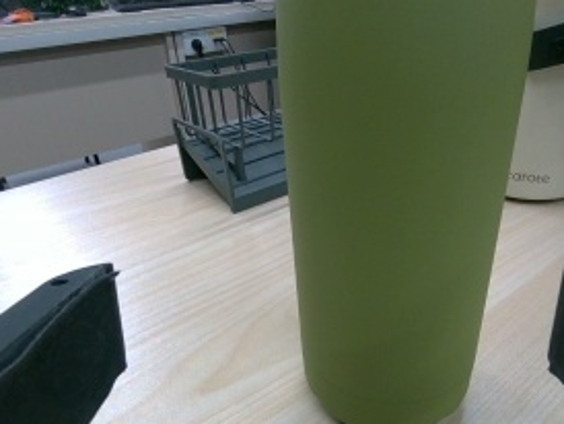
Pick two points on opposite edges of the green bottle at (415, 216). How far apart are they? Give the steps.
Actual size: about 6.3 cm
Edge pixels: (291, 216), (499, 216)
Apparent size = 499 - 291 = 208 px
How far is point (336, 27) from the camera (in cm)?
10.2
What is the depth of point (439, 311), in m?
0.140
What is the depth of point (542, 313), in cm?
23.0
